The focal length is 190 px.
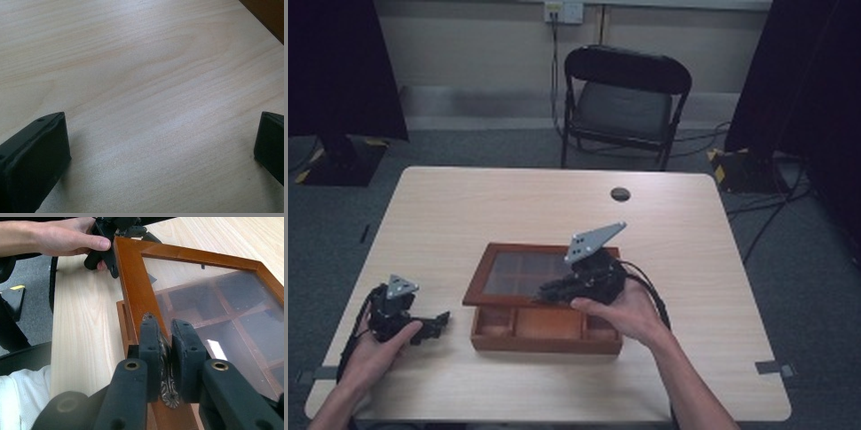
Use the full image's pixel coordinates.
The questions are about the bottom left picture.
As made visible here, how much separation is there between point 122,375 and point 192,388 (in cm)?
3.3

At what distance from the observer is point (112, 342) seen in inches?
11.18

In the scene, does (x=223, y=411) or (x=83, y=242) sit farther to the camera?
(x=83, y=242)

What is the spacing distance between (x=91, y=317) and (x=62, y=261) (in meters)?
0.177

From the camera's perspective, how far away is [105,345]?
0.929 feet

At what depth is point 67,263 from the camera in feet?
1.332

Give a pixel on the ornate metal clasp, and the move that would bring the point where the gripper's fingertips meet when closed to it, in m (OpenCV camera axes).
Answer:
[166,380], offset (0.000, 0.021, -0.021)

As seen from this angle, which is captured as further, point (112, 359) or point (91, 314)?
point (91, 314)

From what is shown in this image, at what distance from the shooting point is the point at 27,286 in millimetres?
1399

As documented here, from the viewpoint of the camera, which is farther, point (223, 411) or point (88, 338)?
point (88, 338)

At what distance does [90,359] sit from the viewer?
0.900ft

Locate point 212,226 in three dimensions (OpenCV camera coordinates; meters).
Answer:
(0.153, -0.210, 0.410)

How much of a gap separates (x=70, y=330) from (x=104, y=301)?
0.072 meters

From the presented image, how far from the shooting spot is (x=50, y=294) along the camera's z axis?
419mm

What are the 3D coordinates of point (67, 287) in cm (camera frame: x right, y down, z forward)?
(-14.1, -6.8, 36.6)

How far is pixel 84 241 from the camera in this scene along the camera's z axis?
0.936ft

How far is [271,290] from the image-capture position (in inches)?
9.96

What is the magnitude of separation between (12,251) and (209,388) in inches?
14.64
